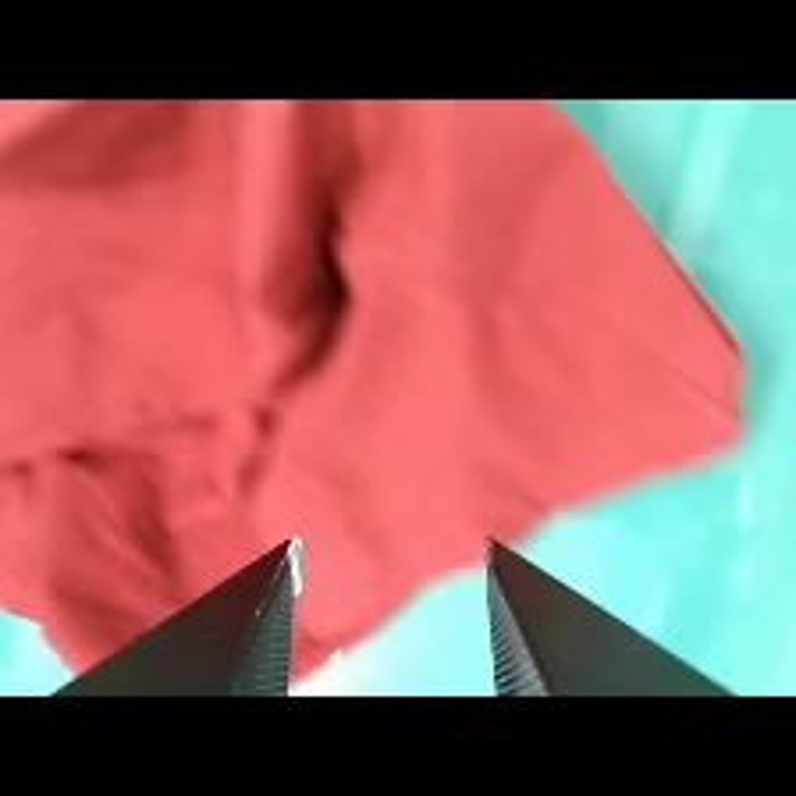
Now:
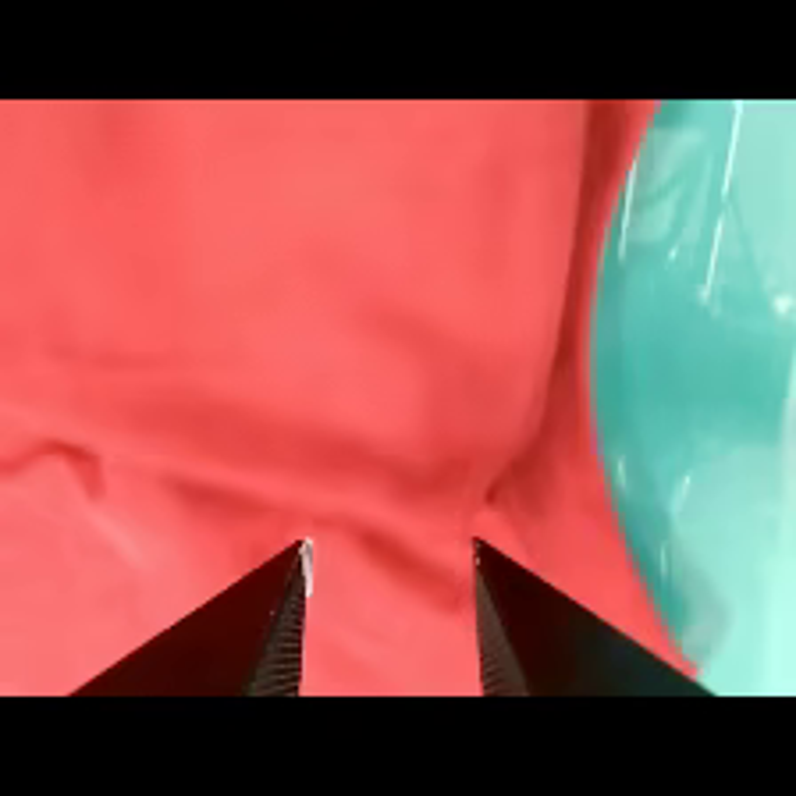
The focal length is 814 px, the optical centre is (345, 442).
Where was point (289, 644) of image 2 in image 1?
on the gripper
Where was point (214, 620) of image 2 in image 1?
on the gripper
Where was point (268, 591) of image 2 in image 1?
on the gripper
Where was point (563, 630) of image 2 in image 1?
on the gripper
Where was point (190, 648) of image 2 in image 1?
on the gripper
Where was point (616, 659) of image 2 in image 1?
on the gripper
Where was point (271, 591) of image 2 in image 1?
on the gripper
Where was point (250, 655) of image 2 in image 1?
on the gripper
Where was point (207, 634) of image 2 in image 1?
on the gripper
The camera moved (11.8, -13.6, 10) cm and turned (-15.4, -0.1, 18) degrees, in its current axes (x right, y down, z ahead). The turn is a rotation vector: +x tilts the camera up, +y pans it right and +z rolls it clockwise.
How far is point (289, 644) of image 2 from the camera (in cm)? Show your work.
Match in image 1: it moves with the camera, so can't triangulate
Depth by eye ≈ 14.7 cm
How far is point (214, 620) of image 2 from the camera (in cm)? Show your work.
Match in image 1: it moves with the camera, so can't triangulate
Depth by eye ≈ 12.8 cm
